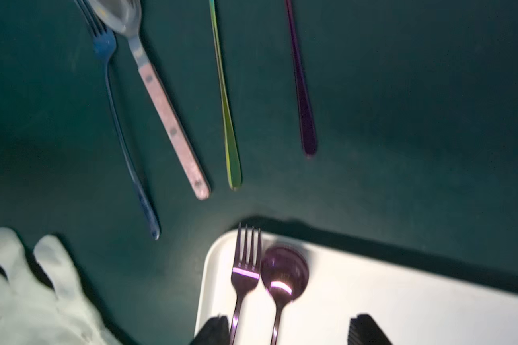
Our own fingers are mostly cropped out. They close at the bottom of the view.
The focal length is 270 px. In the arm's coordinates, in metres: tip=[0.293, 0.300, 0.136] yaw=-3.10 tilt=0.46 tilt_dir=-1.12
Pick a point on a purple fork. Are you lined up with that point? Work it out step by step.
Purple fork: pixel (303, 101)
Going straight down, the gripper lands at: (318, 247)
Offset right in the picture ≈ -0.013 m
Offset up in the picture ≈ 0.109 m
Picture right, in the arm's axes = (cos(yaw), sin(yaw)) = (cos(-3.10), sin(-3.10)) = (-0.999, -0.042)
Picture up, in the arm's axes = (-sin(yaw), cos(yaw)) = (0.042, -0.999)
Move = offset right * picture right + offset up * picture up = -0.013 * (-0.999, -0.042) + 0.109 * (0.042, -0.999) = (0.018, -0.108) m
Target = tip + move = (0.293, 0.300) + (0.018, -0.108) = (0.311, 0.192) m
Distance to move = sqrt(0.018^2 + (-0.108)^2) = 0.109 m
Lined up (within 0.02 m)? 0.109 >= 0.02, so no
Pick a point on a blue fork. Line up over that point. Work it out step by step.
Blue fork: pixel (104, 41)
Going straight down, the gripper lands at: (318, 247)
Offset right in the picture ≈ -0.193 m
Offset up in the picture ≈ 0.164 m
Picture right, in the arm's axes = (cos(yaw), sin(yaw)) = (cos(-3.10), sin(-3.10)) = (-0.999, -0.042)
Picture up, in the arm's axes = (-sin(yaw), cos(yaw)) = (0.042, -0.999)
Move = offset right * picture right + offset up * picture up = -0.193 * (-0.999, -0.042) + 0.164 * (0.042, -0.999) = (0.200, -0.156) m
Target = tip + move = (0.293, 0.300) + (0.200, -0.156) = (0.493, 0.144) m
Distance to move = sqrt(0.200^2 + (-0.156)^2) = 0.254 m
Already lined up (within 0.02 m)? 0.254 >= 0.02, so no
